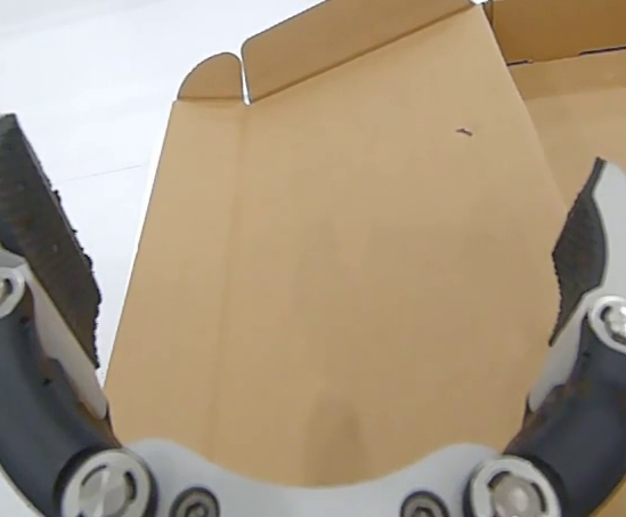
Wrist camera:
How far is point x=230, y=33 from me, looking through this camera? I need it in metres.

That's 1.536 metres.

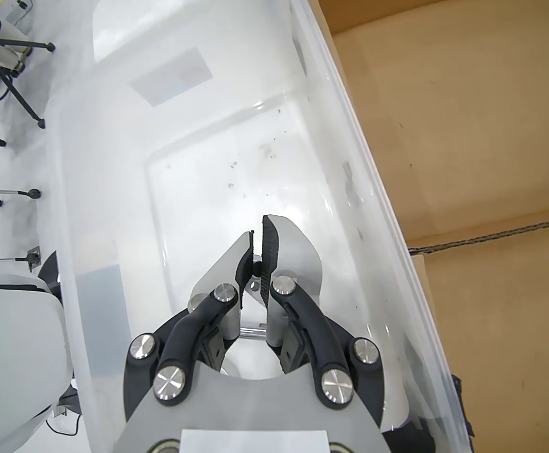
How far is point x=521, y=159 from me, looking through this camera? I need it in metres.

That's 0.171 metres.

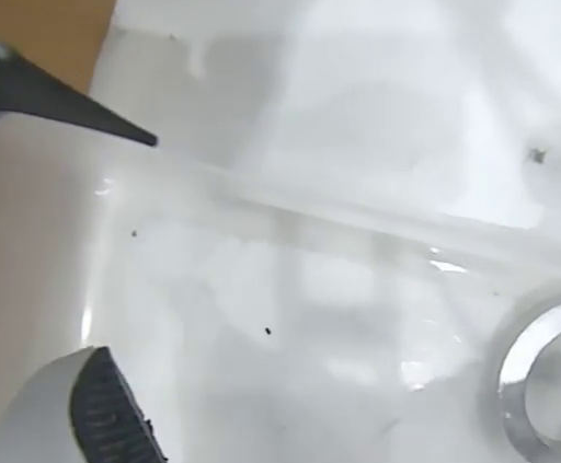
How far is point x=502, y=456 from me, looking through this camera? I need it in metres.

That's 0.129 metres.

